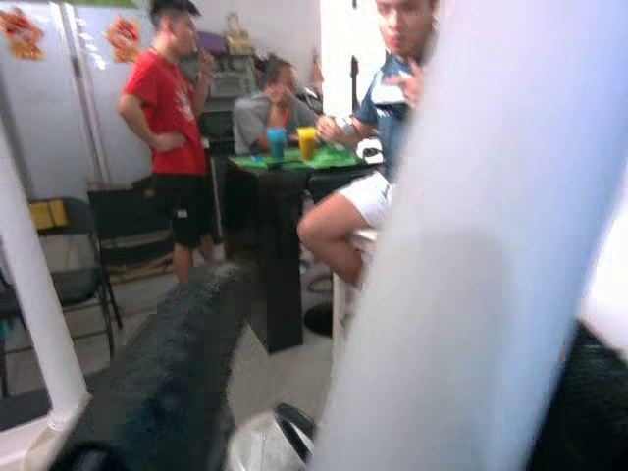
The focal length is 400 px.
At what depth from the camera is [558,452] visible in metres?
0.06

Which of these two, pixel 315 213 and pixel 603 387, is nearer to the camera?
pixel 603 387

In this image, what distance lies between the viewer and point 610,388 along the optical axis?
0.195 feet

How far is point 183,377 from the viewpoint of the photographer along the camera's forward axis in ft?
0.22

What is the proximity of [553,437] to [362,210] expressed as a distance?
2.922ft

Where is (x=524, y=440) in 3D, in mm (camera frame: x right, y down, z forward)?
(32, 31, 61)

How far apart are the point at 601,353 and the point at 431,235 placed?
33mm

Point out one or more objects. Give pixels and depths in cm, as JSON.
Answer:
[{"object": "leg", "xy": [491, 246], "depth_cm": 5.5}]

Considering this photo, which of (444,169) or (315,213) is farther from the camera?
(315,213)

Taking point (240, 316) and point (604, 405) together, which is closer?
point (604, 405)

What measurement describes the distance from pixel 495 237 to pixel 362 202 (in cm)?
90.0

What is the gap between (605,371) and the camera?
2.41 inches

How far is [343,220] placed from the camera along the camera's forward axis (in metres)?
0.95

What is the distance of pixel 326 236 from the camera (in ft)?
3.15

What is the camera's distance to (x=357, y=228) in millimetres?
953

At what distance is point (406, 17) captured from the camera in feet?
3.04

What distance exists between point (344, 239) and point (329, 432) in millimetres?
898

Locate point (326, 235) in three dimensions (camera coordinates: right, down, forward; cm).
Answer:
(2.8, -0.7, 95.8)
